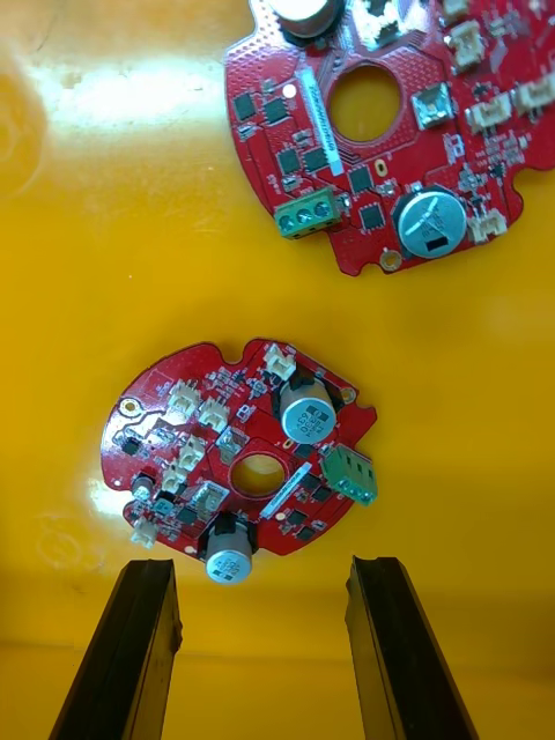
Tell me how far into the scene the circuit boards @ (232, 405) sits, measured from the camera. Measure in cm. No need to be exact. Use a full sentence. The estimated depth of the circuit boards @ (232, 405) from the camera is 15 cm.
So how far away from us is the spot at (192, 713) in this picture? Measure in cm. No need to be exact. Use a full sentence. From the lens, the spot at (192, 713) is about 18 cm away.
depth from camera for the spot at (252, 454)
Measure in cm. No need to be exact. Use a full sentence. Looking through the camera, the spot at (252, 454) is about 16 cm away.
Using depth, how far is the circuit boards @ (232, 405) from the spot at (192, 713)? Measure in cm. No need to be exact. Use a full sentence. The estimated distance from the spot at (192, 713) to the circuit boards @ (232, 405) is 14 cm.
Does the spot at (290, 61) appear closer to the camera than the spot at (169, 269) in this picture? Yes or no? yes
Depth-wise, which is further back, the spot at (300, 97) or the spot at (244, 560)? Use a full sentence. Comparing the spot at (300, 97) with the spot at (244, 560), the object at greater depth is the spot at (244, 560).
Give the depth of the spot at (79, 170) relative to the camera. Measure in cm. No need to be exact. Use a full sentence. From the lens, the spot at (79, 170) is about 14 cm away.
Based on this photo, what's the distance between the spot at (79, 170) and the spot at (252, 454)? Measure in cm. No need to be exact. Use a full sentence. The estimated distance from the spot at (252, 454) to the spot at (79, 170) is 11 cm.
